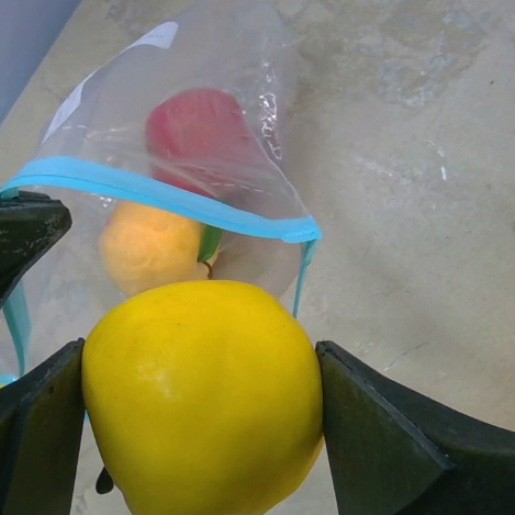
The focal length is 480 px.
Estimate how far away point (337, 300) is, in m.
0.31
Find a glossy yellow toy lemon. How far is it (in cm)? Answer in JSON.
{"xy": [203, 378], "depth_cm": 11.5}
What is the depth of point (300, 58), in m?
0.36
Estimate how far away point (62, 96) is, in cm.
48.3
